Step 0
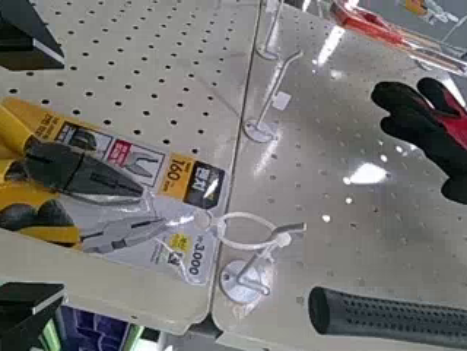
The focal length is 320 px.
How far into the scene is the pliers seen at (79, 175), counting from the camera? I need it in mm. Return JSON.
{"value_mm": 151}
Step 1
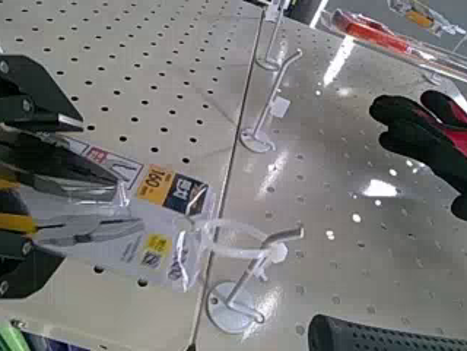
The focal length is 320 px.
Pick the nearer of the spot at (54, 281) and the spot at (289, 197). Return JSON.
{"value": "spot at (54, 281)"}
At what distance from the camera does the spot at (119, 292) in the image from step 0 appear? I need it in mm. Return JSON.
{"value_mm": 206}
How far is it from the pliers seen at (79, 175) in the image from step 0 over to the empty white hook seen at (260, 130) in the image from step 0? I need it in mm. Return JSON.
{"value_mm": 229}
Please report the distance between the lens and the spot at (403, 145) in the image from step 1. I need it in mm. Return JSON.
{"value_mm": 279}
